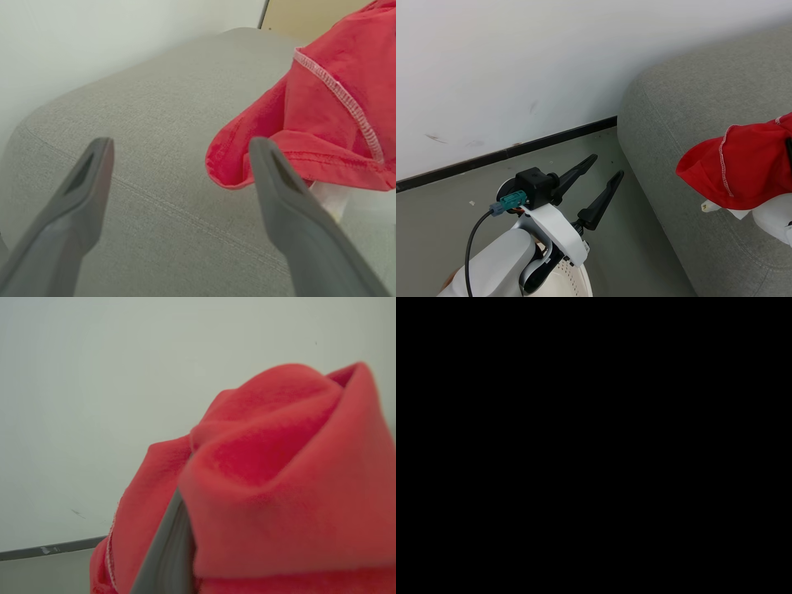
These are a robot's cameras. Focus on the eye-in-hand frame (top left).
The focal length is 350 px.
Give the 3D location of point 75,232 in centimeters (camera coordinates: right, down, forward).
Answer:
(-2.7, 1.9, 7.9)

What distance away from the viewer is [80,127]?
45.8cm

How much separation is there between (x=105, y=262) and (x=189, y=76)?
343mm

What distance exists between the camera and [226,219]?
39.3cm

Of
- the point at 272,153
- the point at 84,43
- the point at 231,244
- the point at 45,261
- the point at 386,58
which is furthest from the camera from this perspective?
the point at 84,43

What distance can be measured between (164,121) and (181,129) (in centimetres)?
3.0

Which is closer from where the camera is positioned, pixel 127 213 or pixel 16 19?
pixel 127 213

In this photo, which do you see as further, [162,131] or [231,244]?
[162,131]

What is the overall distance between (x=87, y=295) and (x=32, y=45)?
0.394m

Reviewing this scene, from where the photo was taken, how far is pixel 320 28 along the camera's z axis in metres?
1.520

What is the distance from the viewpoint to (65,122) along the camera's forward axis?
46.5 centimetres

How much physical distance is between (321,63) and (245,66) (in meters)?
0.523

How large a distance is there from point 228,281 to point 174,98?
27.8 centimetres

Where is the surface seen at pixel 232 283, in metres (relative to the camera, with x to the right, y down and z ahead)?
(0.035, 0.140, 0.383)

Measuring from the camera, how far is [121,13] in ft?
2.334

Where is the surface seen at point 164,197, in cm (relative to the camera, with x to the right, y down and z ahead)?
(-3.9, 5.6, 40.6)

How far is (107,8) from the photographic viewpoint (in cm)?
66.6

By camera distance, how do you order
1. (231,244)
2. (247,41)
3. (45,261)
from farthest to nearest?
(247,41) → (231,244) → (45,261)

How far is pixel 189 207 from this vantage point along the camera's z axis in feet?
1.312

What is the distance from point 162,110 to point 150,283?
0.228 m

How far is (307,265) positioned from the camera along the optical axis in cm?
7.8

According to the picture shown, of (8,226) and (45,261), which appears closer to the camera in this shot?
(45,261)

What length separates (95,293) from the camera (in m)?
0.465
